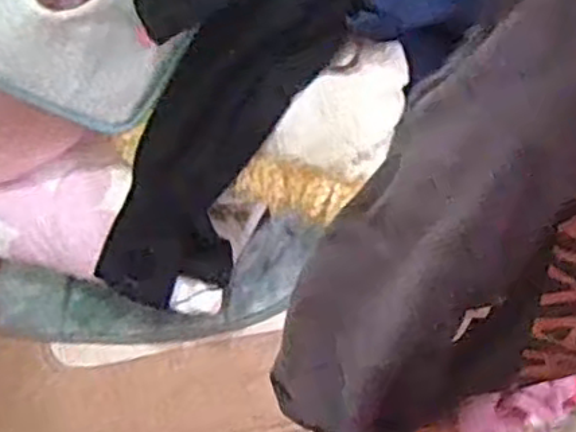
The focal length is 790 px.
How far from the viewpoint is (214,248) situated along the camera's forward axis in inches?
33.59

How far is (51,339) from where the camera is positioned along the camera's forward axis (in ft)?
3.142

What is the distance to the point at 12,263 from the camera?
95.1cm

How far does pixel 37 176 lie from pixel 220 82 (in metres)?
0.232

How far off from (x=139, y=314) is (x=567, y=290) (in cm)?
63.8

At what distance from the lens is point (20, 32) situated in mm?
796

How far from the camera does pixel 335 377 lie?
39.9 centimetres

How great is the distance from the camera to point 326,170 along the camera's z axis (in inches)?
29.52

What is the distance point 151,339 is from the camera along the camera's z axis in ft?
3.035

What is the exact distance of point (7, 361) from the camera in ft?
3.246

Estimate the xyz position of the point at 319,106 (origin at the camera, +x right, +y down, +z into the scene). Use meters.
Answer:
(0.034, -0.103, 0.751)

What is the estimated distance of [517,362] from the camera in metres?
0.378

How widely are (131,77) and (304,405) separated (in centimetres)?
49.6

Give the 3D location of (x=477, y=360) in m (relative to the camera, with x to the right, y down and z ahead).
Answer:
(0.093, 0.070, 0.377)

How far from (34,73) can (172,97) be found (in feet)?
0.407

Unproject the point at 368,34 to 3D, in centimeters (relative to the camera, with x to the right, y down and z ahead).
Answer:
(7.8, -17.0, 73.3)
